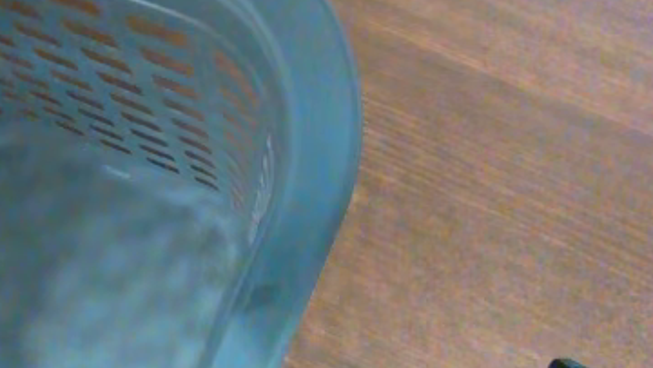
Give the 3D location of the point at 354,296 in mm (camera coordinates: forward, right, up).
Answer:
(420, 18, -79)

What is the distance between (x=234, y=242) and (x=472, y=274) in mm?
168

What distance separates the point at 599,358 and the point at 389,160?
194mm

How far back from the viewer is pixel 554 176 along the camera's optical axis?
44.6 cm

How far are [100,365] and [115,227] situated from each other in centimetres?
9.2

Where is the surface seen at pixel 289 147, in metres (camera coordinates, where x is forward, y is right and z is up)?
(0.142, -0.009, 0.009)

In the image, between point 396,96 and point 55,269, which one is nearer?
point 55,269

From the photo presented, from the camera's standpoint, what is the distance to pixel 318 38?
147mm

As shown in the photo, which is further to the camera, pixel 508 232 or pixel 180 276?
pixel 508 232

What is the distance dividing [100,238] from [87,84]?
14.5 centimetres

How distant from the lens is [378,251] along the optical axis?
0.428 m

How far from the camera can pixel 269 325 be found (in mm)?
133

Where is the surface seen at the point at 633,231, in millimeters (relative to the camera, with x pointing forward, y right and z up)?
(439, 213, -33)

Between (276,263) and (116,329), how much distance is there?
0.939ft

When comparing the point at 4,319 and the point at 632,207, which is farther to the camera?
the point at 632,207

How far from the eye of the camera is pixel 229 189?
37.4 cm

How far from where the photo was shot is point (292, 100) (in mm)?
143

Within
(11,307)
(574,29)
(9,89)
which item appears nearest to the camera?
(9,89)

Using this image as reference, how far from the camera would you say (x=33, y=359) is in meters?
0.372

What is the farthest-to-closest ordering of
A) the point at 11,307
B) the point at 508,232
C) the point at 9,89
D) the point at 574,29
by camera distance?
the point at 574,29 → the point at 508,232 → the point at 11,307 → the point at 9,89

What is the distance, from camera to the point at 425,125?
1.481 feet

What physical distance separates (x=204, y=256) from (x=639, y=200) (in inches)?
12.16

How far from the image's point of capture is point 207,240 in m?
0.394
